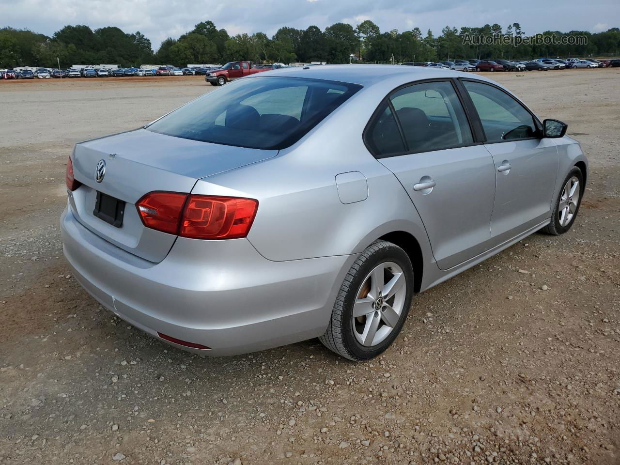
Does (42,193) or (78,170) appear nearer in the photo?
(78,170)

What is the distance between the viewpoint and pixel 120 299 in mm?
2582

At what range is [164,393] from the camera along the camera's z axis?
280 centimetres

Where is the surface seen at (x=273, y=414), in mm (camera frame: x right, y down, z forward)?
(-185, 935, 2648)

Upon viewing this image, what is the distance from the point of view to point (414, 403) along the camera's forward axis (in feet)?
8.93

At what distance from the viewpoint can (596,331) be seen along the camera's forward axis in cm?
341

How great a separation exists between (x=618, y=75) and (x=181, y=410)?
49.9 metres

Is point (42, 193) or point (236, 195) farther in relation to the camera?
point (42, 193)

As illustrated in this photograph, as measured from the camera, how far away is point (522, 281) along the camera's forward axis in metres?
4.21

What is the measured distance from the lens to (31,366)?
9.86 feet

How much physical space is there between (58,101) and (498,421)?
938 inches

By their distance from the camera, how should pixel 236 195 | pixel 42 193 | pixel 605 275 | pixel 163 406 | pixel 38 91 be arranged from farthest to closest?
pixel 38 91 > pixel 42 193 > pixel 605 275 > pixel 163 406 > pixel 236 195

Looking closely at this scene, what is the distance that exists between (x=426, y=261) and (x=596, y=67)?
7926 centimetres

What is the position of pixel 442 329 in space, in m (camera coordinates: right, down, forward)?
(0.89, 0.65, 3.47)

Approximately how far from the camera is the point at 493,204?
3713 millimetres

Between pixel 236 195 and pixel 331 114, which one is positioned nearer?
pixel 236 195

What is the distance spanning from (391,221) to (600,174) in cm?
632

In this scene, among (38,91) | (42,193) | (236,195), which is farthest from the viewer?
(38,91)

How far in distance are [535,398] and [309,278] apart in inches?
54.7

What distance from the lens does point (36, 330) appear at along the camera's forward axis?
3395 mm

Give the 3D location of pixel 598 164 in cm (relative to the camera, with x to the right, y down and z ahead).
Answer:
(466, -109, 834)

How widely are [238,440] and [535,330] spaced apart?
2109mm

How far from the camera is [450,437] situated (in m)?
2.48
